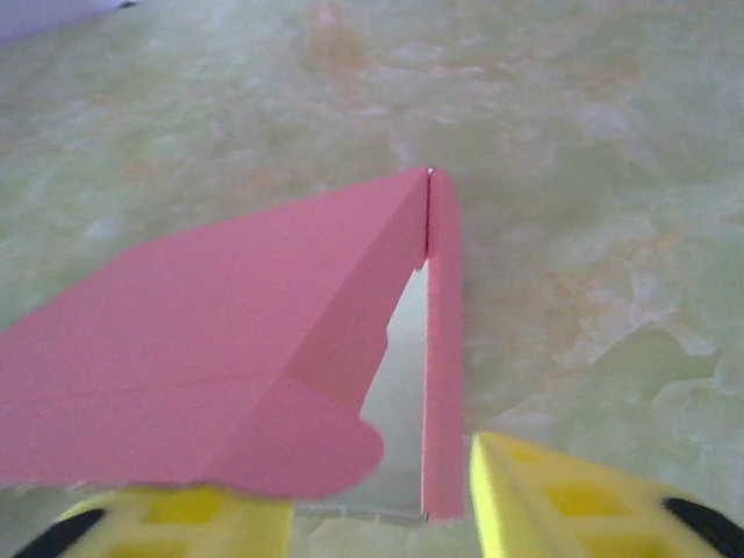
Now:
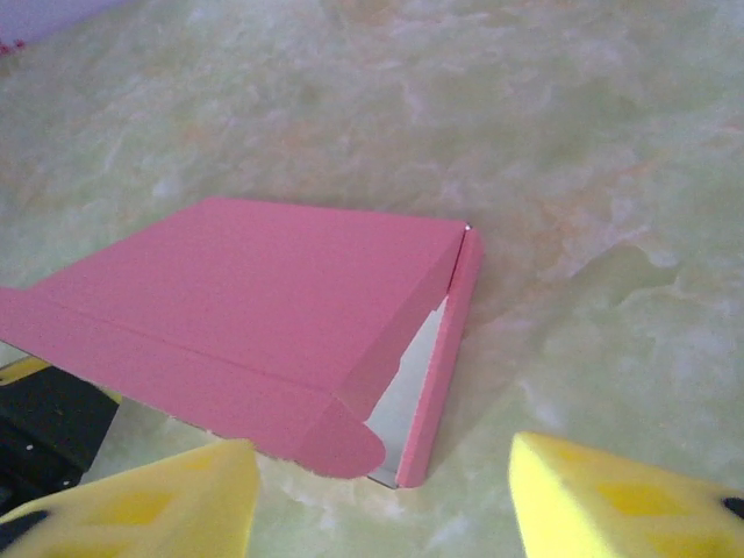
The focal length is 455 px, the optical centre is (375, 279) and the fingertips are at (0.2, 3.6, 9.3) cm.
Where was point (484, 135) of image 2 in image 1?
[482, 194]
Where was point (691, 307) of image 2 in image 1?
[737, 406]
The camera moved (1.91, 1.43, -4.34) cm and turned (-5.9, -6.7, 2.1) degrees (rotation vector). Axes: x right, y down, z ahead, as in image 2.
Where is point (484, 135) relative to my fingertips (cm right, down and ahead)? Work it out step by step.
Match in image 1: (482, 194)
Lens distortion: small
Without the rotation = (482, 194) rotated by (5.9, 6.7, -2.1) degrees = (539, 135)
Disparity in x = 539 - 484 = 55 px
Pixels from centre = 539 - 375 = 164 px
Depth = (focal length * move right - pixels from centre * move ahead) / disparity = (455 * 1.91 - 164 * (-4.34)) / 55 = (869.05 - (-711.76)) / 55 = 1580.81 / 55 = 28.7 cm
Right of the camera = (x - centre x) * depth / focal length = (484 - 375) * 28.7 / 455 = 6.9 cm
Down from the camera = (y - centre y) * depth / focal length = (135 - 279) * 28.7 / 455 = -9.1 cm
From the fingertips = (right, down, depth) - fingertips = (6.9, -9.1, 28.7) - (0.2, 3.6, 9.3) = (6.7, -12.7, 19.4) cm
Between the fingers? no
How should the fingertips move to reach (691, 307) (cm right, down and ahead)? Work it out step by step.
Match in image 1: (737, 406)
Lens distortion: small
Without the rotation = (737, 406) rotated by (5.9, 6.7, -2.1) degrees = (827, 352)
Disparity in x = 827 - 691 = 136 px
Pixels from centre = 827 - 375 = 452 px
Depth = (focal length * move right - pixels from centre * move ahead) / disparity = (455 * 1.91 - 452 * (-4.34)) / 136 = (869.05 - (-1961.68)) / 136 = 2830.73 / 136 = 20.8 cm
Right of the camera ≈ 14.7 cm
Down from the camera ≈ 1.3 cm
From the fingertips = (right, down, depth) - fingertips = (14.7, 1.3, 20.8) - (0.2, 3.6, 9.3) = (14.5, -2.3, 11.5) cm
Between the fingers? no
